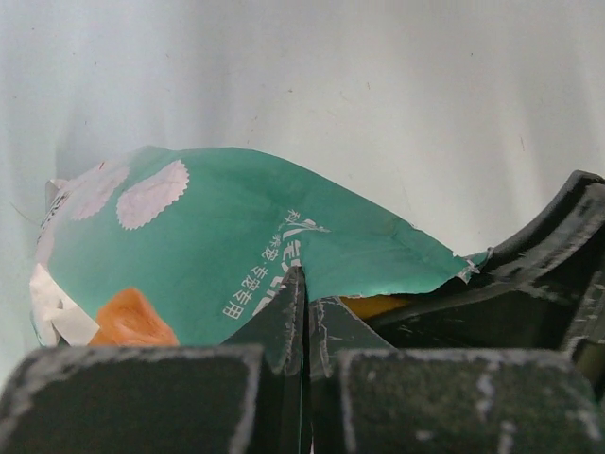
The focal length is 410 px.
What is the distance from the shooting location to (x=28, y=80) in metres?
0.429

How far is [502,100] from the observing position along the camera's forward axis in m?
0.576

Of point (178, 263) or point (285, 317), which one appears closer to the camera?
point (285, 317)

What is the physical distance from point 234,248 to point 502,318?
0.105 metres

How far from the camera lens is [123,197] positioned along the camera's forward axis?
0.200 m

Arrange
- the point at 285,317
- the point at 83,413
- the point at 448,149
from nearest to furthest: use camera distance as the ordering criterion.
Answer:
the point at 83,413
the point at 285,317
the point at 448,149

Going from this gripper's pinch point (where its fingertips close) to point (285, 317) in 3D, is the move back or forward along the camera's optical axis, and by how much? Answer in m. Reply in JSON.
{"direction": "back", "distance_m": 0.052}

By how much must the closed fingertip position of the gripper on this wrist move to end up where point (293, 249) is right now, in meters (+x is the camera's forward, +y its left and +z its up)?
(0.008, 0.006, 0.011)

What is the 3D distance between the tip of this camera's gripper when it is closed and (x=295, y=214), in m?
0.033

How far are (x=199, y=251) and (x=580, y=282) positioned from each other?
13.6cm

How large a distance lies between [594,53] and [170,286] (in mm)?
772

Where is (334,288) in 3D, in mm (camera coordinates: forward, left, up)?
(132, -10, -20)

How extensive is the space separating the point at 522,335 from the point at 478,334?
1.5cm

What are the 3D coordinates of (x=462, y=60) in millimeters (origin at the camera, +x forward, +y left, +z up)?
(571, -228, 238)

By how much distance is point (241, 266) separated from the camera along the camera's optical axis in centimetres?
16.0

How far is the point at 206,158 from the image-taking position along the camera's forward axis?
190 millimetres

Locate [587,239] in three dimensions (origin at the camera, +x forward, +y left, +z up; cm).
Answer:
(12.3, -8.9, -0.4)

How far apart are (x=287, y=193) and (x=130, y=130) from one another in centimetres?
33.6

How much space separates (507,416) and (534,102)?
679 mm

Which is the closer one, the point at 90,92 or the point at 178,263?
the point at 178,263

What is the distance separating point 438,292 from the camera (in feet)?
0.548

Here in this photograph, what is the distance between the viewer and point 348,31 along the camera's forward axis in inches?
21.00

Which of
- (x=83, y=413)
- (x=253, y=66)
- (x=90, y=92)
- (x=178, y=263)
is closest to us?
(x=83, y=413)

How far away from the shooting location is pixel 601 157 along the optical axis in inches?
23.85

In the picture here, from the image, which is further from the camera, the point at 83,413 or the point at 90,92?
the point at 90,92

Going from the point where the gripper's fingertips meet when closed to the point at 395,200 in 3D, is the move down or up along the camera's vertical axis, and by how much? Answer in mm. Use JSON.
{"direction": "up", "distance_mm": 53}

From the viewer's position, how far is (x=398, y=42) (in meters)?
0.550
